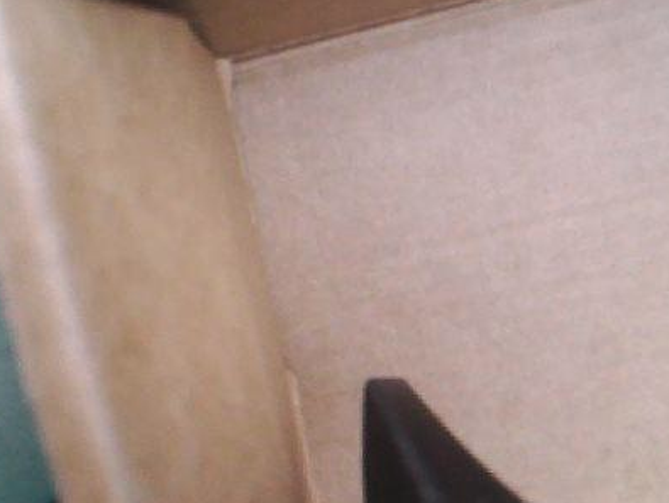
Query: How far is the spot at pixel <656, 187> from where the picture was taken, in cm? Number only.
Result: 14.4
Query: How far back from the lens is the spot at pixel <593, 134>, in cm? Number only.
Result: 14.2
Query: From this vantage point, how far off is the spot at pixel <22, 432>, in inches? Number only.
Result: 6.1
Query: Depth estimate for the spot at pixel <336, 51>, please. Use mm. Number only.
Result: 136
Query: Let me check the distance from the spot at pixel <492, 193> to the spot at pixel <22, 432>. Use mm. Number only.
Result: 96
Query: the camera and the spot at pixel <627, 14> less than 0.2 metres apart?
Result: yep
